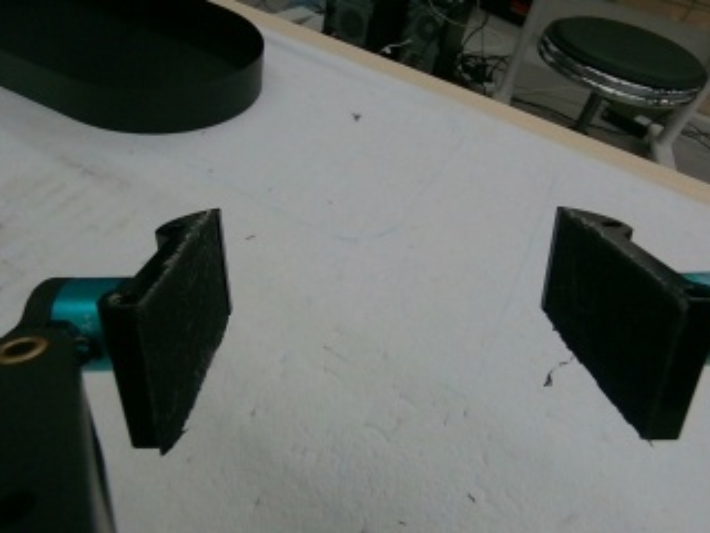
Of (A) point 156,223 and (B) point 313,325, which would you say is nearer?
(B) point 313,325

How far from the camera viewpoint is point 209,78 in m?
0.36

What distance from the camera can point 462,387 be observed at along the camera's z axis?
0.21 m

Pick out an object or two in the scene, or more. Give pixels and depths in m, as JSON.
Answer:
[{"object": "tray", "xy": [103, 92], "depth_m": 0.280}]

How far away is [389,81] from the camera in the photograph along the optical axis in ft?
1.32

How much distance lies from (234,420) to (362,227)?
130 millimetres

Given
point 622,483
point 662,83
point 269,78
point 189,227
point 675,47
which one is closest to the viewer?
point 189,227

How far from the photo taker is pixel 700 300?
7.5cm

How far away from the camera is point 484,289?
9.98 inches

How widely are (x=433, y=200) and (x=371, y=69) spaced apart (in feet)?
0.57

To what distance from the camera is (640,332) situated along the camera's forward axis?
0.09m

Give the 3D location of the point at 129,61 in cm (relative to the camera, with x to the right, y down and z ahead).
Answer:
(-17.0, -15.5, 35.9)

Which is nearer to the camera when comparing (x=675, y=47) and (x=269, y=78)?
(x=269, y=78)

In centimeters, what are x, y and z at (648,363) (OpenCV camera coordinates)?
(5.0, 1.7, 8.3)

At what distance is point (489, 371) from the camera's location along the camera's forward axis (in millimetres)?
219

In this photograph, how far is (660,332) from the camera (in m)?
0.08

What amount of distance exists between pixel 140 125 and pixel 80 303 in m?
0.25

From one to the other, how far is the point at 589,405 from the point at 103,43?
1.360ft
